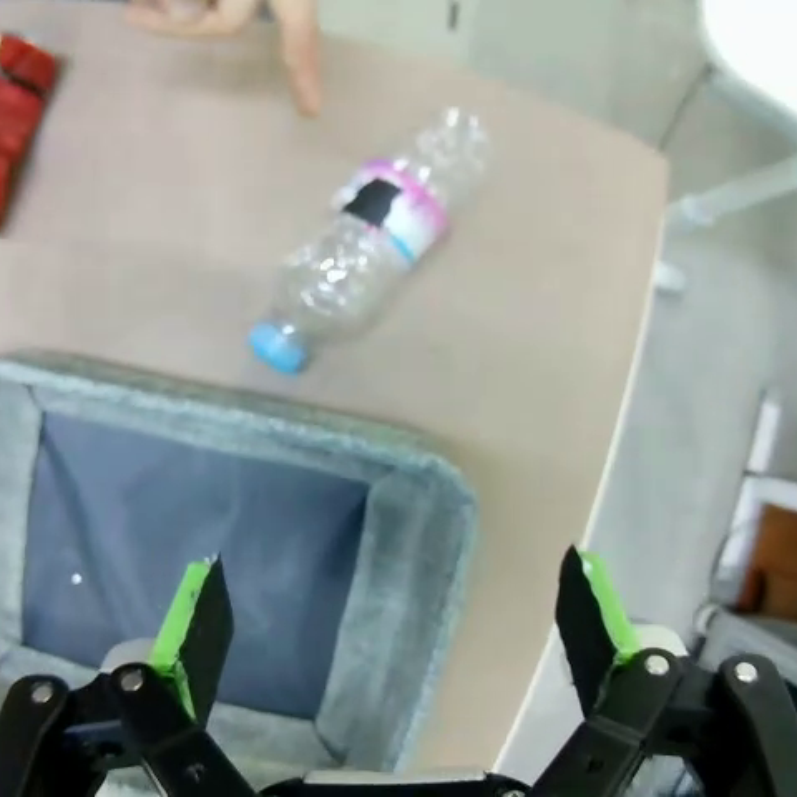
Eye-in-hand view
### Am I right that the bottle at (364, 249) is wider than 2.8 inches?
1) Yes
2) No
2

